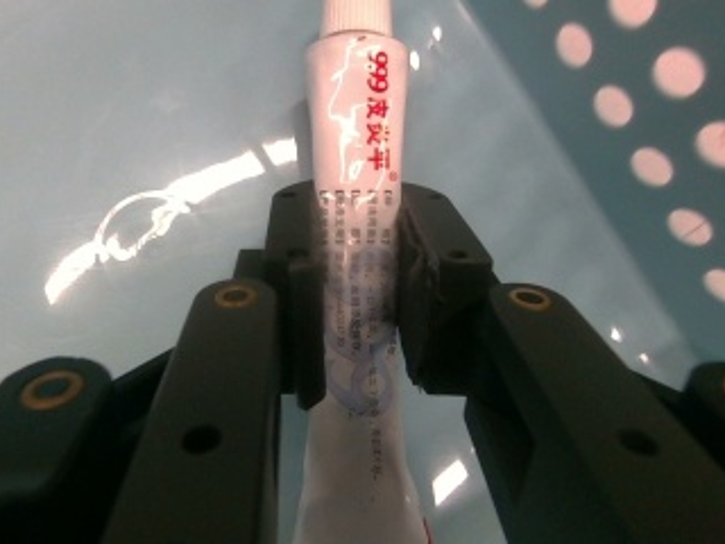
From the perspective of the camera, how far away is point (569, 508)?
0.179 ft

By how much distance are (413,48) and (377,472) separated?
0.312 ft

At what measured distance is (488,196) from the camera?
0.398 ft

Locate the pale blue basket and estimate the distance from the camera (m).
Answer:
(633,171), 0.110 m

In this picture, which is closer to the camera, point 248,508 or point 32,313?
point 248,508

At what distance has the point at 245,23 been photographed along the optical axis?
4.40 inches

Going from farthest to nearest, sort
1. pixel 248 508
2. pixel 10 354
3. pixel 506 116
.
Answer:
pixel 506 116, pixel 10 354, pixel 248 508

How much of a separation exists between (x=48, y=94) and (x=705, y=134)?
0.132 m

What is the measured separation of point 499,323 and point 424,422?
53 mm

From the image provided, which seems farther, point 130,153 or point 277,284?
point 130,153

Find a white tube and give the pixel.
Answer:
[354, 214]

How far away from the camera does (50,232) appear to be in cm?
10.4

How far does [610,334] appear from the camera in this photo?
0.126 metres

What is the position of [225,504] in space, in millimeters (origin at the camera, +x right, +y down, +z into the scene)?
(-13, 21, 44)

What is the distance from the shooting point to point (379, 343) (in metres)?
0.096

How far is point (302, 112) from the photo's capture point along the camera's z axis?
4.48 inches

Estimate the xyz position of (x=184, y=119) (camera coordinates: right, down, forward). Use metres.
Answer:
(-0.041, -0.035, 0.109)

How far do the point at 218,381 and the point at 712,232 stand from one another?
0.326 feet

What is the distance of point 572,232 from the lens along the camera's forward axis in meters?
0.125
